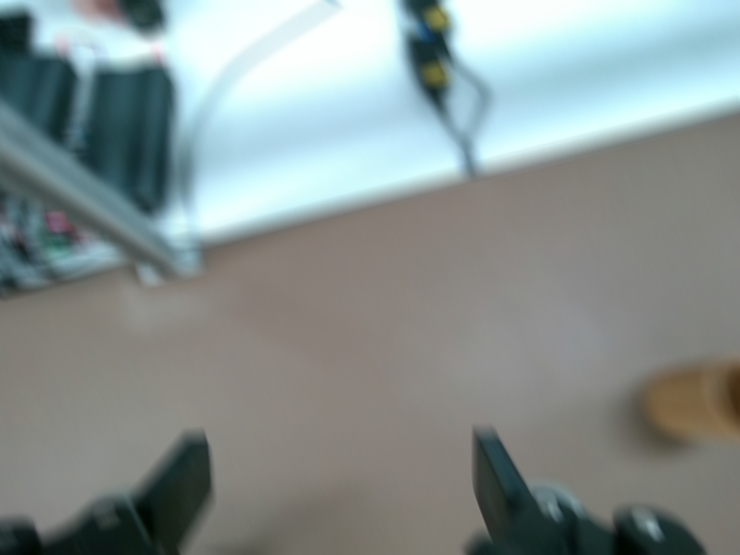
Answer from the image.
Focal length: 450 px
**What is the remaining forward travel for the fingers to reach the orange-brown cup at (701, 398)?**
roughly 10.6 inches

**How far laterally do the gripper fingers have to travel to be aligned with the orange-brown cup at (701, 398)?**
right by 13.5 inches

